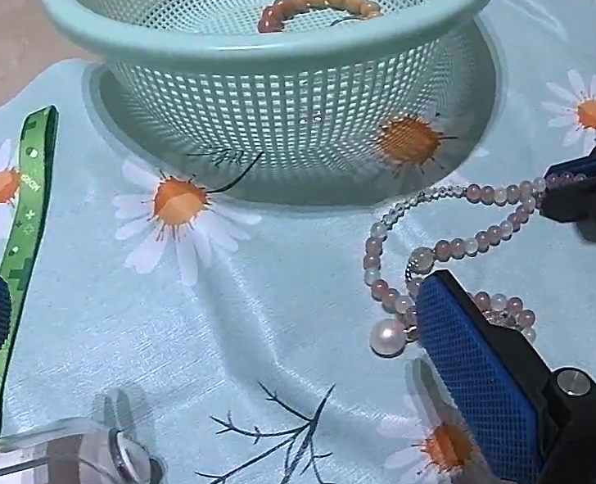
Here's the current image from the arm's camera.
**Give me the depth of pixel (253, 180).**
Maybe 207 mm.

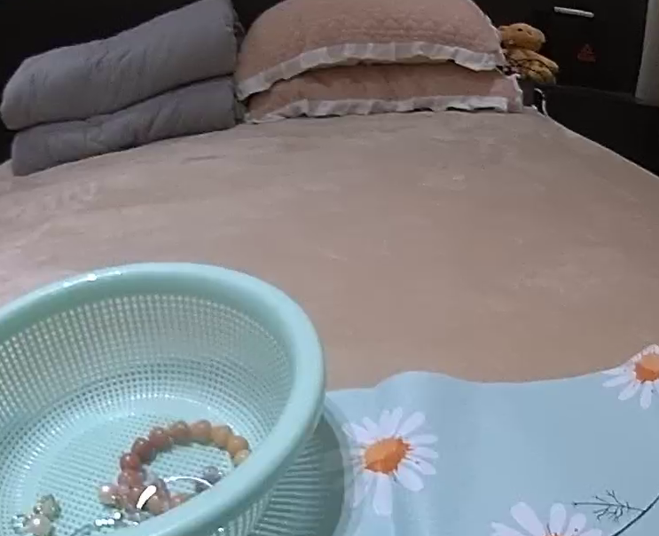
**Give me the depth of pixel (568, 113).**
Maybe 1417 mm.

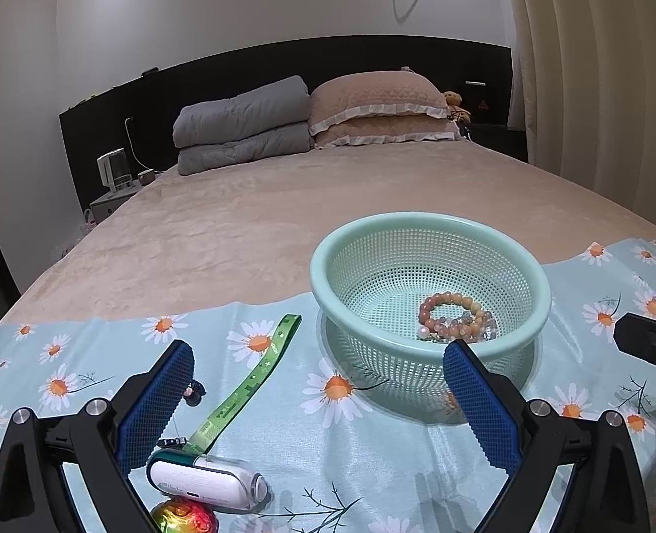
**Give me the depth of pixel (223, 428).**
Maybe 205 mm.

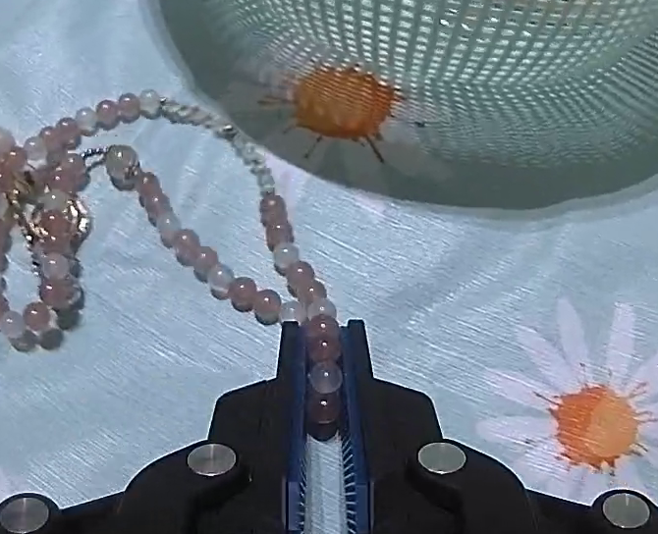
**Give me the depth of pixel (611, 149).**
Maybe 152 mm.

